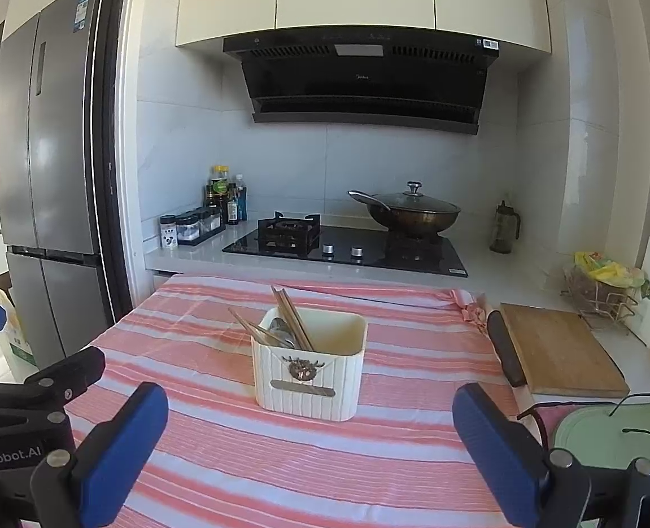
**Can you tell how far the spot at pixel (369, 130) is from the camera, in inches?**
51.8 inches

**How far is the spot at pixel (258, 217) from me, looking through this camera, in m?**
1.520 meters

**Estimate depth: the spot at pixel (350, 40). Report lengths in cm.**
90.5 centimeters

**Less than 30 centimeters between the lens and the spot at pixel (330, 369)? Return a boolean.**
false

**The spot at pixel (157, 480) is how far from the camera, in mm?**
343 millimeters

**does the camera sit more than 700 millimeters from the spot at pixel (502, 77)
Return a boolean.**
true

